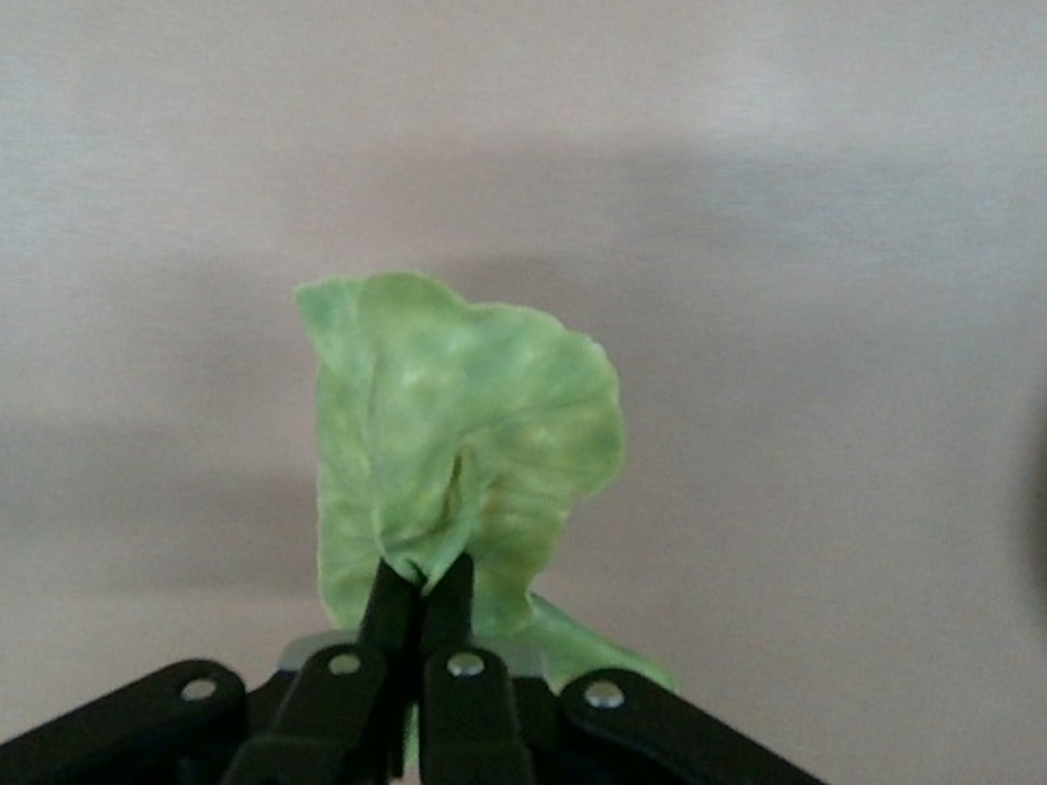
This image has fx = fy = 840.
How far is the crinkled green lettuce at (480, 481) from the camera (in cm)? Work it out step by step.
True size ~ 5.3 cm
Edges: (319, 494), (615, 471)
Size in pixels = sqrt((615 - 319)**2 + (494 - 471)**2) = 297 px
Distance = focal length * true size / size in pixels = 840 * 5.3 / 297 = 15.0 cm
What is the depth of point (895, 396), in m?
0.27
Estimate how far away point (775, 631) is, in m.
0.28
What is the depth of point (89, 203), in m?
0.23
